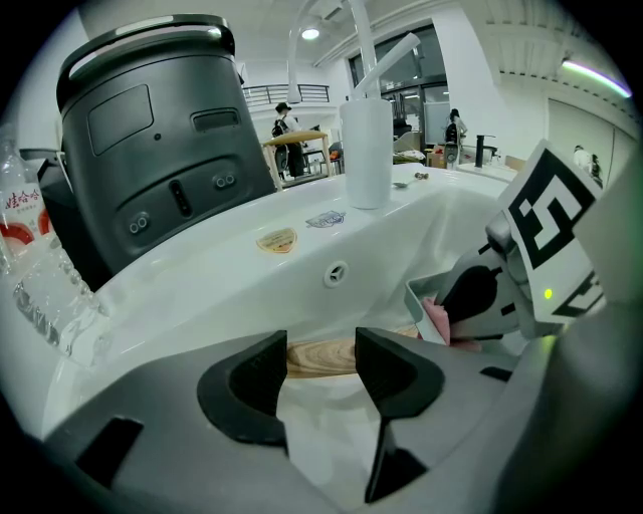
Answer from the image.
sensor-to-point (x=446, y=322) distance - 12 cm
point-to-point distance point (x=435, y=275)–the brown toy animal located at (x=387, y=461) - can't see any brown toy animal
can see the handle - yes
